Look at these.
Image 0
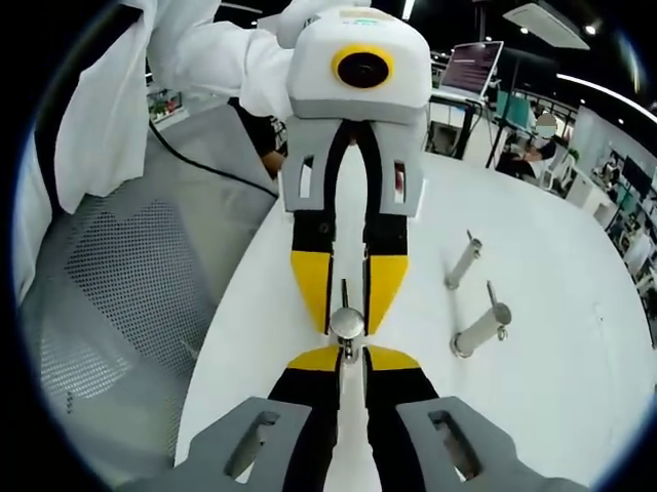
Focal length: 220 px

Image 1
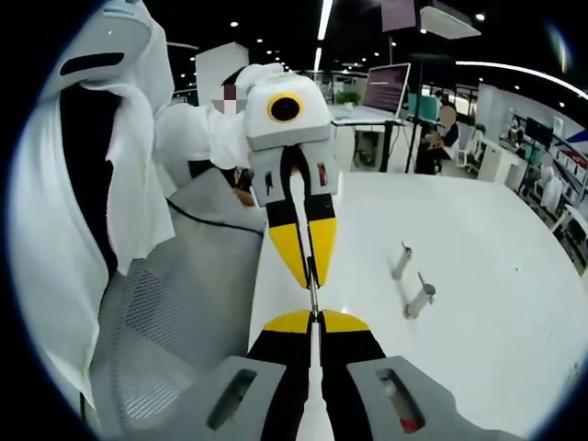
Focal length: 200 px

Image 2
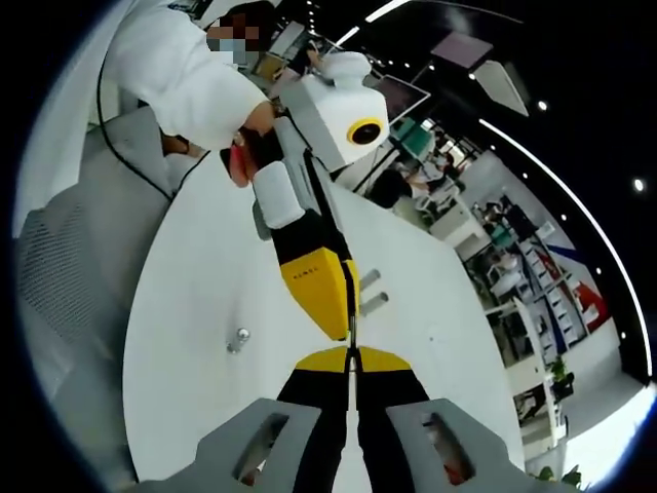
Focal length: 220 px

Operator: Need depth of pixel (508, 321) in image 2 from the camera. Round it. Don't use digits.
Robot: Two hundred ninety centimetres.
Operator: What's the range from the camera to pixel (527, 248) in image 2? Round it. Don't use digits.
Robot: Three hundred seventy-four centimetres.
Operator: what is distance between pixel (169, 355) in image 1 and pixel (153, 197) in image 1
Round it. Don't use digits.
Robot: Nineteen centimetres.
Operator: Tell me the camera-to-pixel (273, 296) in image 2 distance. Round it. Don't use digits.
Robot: Thirty-one centimetres.
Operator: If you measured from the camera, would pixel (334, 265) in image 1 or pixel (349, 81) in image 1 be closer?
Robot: Pixel (334, 265) in image 1.
